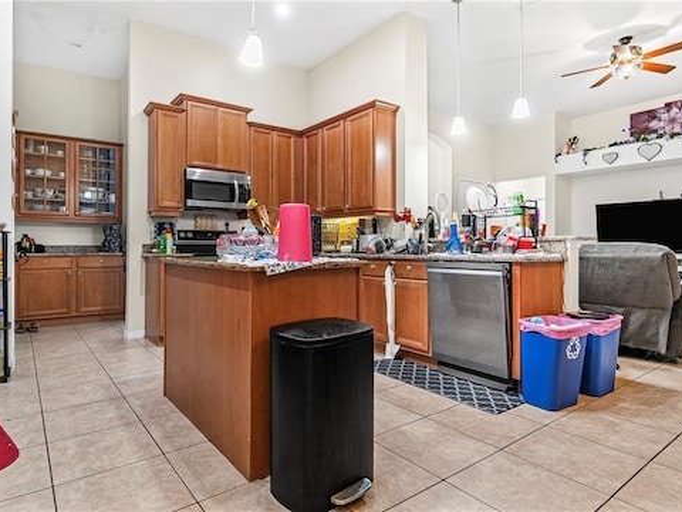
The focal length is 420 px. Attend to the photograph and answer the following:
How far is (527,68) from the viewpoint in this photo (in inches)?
242

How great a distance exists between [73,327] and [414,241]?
4.18m

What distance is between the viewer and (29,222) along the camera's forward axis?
5223mm

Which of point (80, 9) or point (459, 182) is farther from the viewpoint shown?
point (459, 182)

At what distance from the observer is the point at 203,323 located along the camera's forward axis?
84.1 inches

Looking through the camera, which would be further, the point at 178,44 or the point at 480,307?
the point at 178,44

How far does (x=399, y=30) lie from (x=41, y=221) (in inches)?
196

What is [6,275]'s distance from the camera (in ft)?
9.67

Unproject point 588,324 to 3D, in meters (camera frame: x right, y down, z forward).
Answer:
(1.56, 0.44, 2.75)

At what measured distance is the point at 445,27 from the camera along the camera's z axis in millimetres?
4966

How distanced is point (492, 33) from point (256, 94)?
3.01 meters

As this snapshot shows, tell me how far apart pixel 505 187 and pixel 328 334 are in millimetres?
8192

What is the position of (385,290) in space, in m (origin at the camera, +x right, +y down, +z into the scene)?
(0.40, 0.31, 3.81)

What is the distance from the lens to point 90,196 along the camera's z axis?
5374mm

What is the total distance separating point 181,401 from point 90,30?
14.8 feet

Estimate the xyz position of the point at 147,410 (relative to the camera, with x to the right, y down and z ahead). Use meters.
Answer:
(-1.19, 0.94, 2.48)

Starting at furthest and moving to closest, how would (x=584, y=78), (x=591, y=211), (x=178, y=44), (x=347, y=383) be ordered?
(x=591, y=211)
(x=584, y=78)
(x=178, y=44)
(x=347, y=383)

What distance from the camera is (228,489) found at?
5.57 ft

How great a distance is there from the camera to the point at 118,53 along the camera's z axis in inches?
202

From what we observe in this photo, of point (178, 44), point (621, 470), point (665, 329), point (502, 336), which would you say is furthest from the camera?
point (178, 44)

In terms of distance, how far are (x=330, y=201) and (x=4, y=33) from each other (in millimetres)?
3408

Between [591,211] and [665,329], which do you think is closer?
[665,329]

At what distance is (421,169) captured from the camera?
472cm
